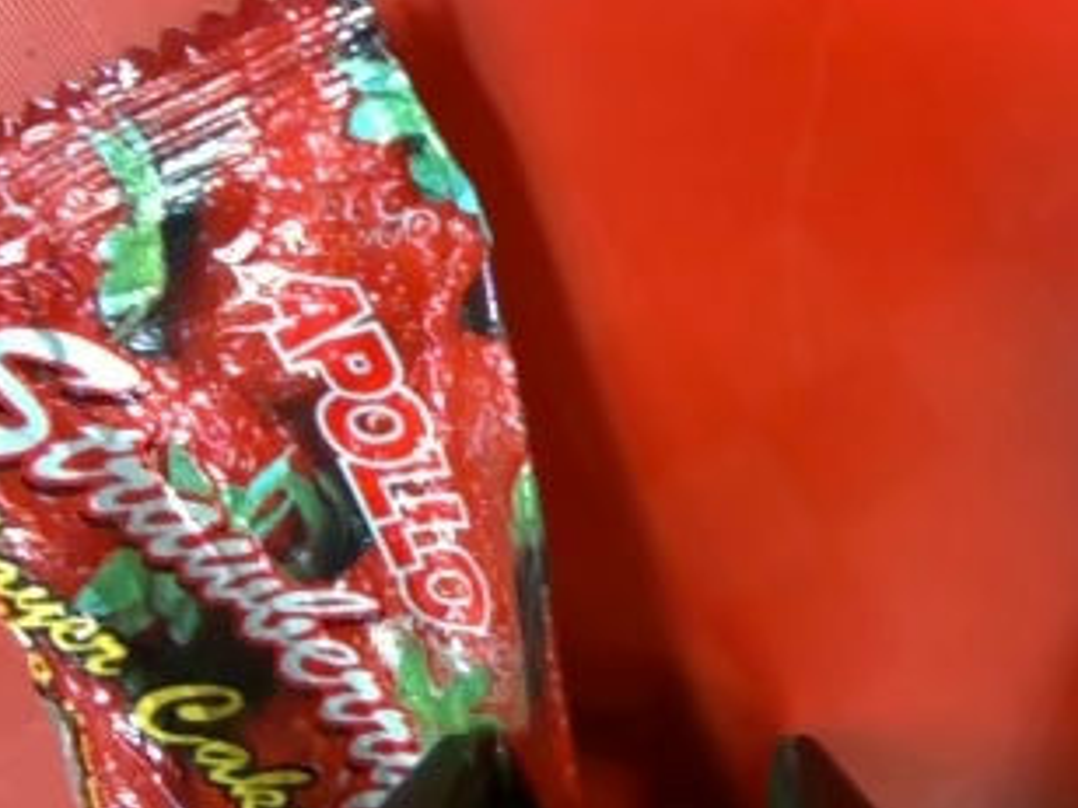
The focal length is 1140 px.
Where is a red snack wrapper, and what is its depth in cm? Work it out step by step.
Position in the image: (152, 327)
Edge pixels: (1, 615), (505, 346)
Span in pixels = sqrt((505 - 1)**2 + (615 - 346)**2) = 571 px
Physical span ~ 4.4 cm
Depth = focal length * physical span / span in pixels = 1140 * 4.4 / 571 = 8.8 cm
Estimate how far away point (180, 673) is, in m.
0.088
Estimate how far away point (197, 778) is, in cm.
9.0
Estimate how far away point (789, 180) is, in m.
0.092
